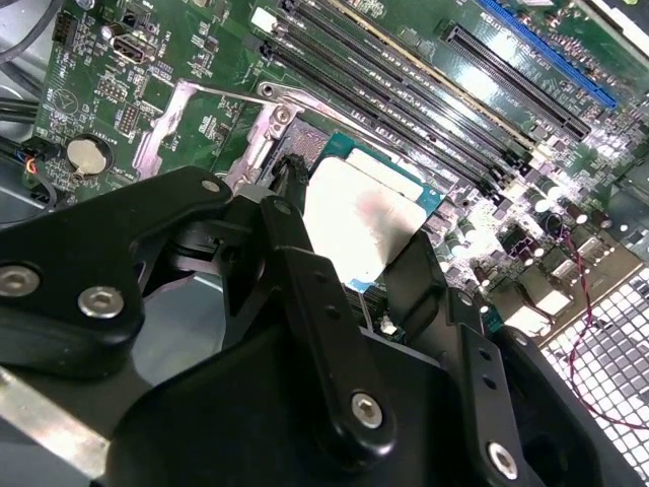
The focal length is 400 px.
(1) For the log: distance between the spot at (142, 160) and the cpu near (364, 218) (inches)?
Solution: 3.5 in
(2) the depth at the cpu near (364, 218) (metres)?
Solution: 0.148 m
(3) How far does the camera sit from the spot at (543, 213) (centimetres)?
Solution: 23.5 cm
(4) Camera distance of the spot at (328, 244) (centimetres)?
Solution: 15.4 cm
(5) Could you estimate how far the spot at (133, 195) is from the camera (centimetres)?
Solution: 9.0 cm
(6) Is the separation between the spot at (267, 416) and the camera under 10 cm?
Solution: Yes
